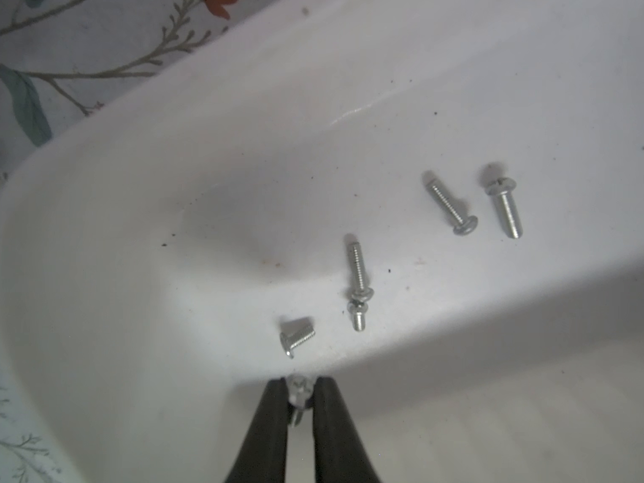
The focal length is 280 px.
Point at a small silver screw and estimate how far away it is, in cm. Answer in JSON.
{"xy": [499, 189], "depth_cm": 10.7}
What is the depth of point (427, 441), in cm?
13.6
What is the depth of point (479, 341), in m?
0.124
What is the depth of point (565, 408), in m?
0.117
